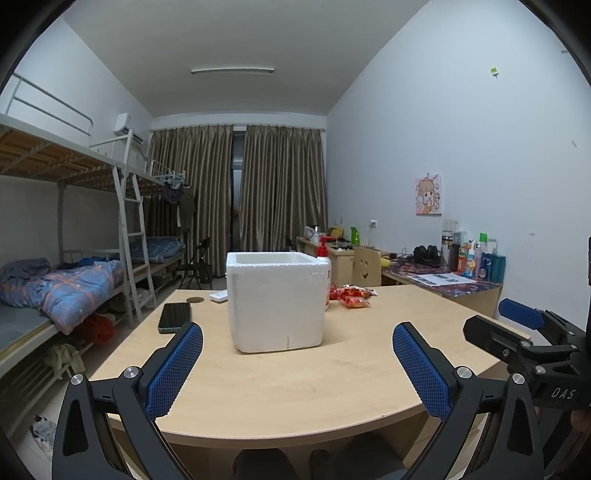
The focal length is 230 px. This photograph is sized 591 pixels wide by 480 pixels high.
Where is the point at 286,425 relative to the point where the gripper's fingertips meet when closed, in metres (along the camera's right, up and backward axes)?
(-0.013, -0.166, -0.087)

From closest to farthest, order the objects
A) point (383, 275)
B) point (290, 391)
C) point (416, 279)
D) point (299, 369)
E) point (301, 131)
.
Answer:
point (290, 391) < point (299, 369) < point (416, 279) < point (383, 275) < point (301, 131)

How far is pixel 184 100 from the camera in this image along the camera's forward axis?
2901mm

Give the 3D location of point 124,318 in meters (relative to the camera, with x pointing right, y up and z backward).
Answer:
(-1.789, -0.636, -1.795)

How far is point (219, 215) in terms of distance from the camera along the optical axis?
3.730 meters

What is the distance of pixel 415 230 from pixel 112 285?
2.398m

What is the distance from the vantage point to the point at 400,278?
105.0cm

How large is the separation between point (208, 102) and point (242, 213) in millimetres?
2192

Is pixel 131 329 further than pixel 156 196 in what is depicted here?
No

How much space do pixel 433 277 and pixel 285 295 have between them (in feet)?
3.107

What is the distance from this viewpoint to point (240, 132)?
3.662 m

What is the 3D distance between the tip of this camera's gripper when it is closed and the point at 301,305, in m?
0.266

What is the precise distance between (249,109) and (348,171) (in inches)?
90.29

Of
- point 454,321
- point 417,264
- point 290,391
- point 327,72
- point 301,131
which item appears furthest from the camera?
point 301,131

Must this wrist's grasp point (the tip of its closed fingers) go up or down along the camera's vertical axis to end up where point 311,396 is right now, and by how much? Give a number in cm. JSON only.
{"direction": "down", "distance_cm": 16.0}

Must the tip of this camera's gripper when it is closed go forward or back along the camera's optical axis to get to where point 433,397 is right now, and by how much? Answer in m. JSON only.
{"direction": "back", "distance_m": 0.066}

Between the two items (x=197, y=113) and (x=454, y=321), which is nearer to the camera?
(x=454, y=321)

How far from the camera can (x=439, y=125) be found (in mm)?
1253

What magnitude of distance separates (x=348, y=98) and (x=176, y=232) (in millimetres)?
3611

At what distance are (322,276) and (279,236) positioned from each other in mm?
3597

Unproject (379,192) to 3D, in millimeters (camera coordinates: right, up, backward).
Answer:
(882, 692, -2260)

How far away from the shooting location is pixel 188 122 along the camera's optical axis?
3394 millimetres

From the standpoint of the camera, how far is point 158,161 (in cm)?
337.3

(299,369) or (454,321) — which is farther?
(454,321)

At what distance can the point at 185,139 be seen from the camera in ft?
11.190

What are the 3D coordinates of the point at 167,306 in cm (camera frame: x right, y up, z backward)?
(-35.0, -13.4, -53.4)

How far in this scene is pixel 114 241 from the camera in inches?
101.17
